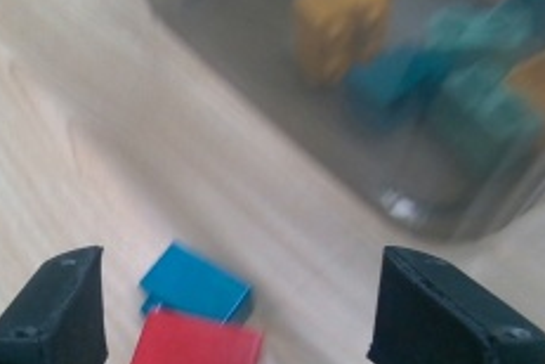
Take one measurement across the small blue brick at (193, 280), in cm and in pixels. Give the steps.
Real size ≈ 3.4 cm
Opposite edges: (143, 277), (248, 284)
Size in the image = sqrt((248 - 143)^2 + (284 - 277)^2) = 105 px
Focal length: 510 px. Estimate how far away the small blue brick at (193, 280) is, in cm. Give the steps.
Distance from the camera = focal length * real size / size in the image = 510 * 3.4 / 105 = 16.5 cm
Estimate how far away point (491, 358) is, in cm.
7.1
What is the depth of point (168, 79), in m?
0.232
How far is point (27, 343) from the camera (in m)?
0.070
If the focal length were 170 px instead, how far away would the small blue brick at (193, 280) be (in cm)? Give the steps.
Distance from the camera = focal length * real size / size in the image = 170 * 3.4 / 105 = 5.5 cm
